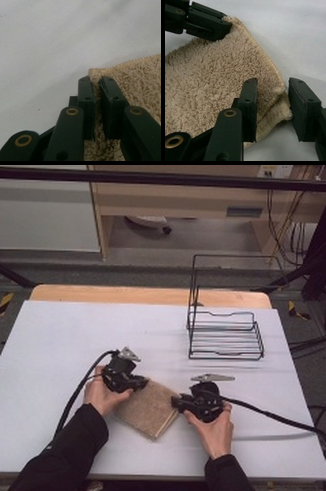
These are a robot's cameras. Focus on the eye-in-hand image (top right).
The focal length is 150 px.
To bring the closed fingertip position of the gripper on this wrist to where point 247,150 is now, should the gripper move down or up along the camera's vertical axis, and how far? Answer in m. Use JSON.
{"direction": "down", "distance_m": 0.042}

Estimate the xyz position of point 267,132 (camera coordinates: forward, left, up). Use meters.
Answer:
(0.099, -0.015, -0.036)

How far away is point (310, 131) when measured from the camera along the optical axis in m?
0.07

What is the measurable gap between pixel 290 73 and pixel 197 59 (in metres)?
0.09

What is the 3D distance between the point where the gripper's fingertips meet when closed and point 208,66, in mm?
64

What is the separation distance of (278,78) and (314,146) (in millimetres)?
50

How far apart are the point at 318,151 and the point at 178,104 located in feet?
0.35

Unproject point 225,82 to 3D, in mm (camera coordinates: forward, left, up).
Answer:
(116, 15, -2)

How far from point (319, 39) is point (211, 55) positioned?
0.10 m

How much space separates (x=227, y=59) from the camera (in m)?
0.13

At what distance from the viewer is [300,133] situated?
0.07 m

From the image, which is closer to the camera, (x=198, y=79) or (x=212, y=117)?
(x=212, y=117)

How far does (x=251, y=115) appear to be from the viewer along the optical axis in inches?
2.78

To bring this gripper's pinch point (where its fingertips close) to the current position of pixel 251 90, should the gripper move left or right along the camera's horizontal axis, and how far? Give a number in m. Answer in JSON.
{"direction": "left", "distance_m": 0.017}

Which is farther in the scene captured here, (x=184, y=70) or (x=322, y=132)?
(x=184, y=70)

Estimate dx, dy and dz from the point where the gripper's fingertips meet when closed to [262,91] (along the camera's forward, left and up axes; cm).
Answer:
(-1.2, 0.9, 0.1)

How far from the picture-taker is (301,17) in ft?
0.46

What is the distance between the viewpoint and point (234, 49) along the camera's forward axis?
13.3 centimetres

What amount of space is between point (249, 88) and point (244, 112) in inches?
0.71

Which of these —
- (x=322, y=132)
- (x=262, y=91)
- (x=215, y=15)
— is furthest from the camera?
(x=215, y=15)

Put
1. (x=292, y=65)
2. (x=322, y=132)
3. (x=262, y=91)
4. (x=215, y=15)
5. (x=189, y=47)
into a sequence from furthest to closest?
(x=189, y=47) > (x=215, y=15) > (x=292, y=65) > (x=262, y=91) > (x=322, y=132)

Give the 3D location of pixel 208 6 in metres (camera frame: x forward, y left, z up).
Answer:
(0.216, 0.052, 0.107)

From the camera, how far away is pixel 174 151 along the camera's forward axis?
0.174 feet

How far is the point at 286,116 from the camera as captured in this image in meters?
0.08

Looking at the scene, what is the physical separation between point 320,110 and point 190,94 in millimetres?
100

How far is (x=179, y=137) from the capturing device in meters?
0.06
